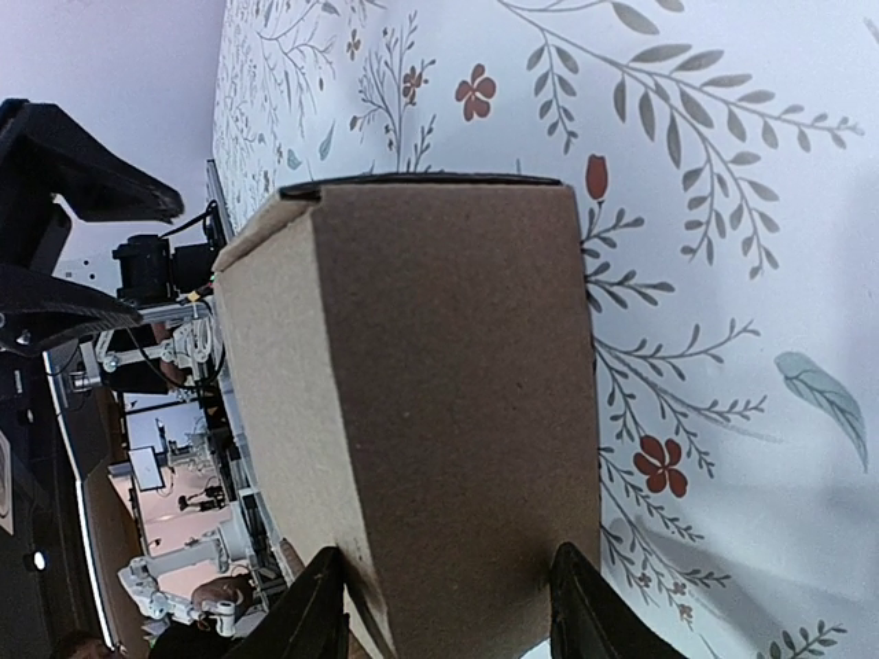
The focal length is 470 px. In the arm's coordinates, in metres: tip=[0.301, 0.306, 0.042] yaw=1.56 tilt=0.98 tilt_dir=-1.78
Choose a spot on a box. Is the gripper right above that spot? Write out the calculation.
Box: pixel (440, 372)
Where the gripper would land: (447, 568)
Error right in the image ≈ 0.004 m
Error up in the image ≈ 0.048 m
Image right, in the arm's axes = (cos(yaw), sin(yaw)) = (cos(1.56), sin(1.56)) = (0.011, 1.000)
Image up, in the arm's axes = (-sin(yaw), cos(yaw)) = (-1.000, 0.011)
Move = error right · image right + error up · image up = 0.004 · (0.011, 1.000) + 0.048 · (-1.000, 0.011) = (-0.048, 0.005) m
New position = tip + move = (0.301, 0.306) + (-0.048, 0.005) = (0.253, 0.311) m
Length of the move = √((-0.048)² + 0.005²) = 0.048 m
Lined up (within 0.02 m)? 0.048 ≥ 0.02, so no
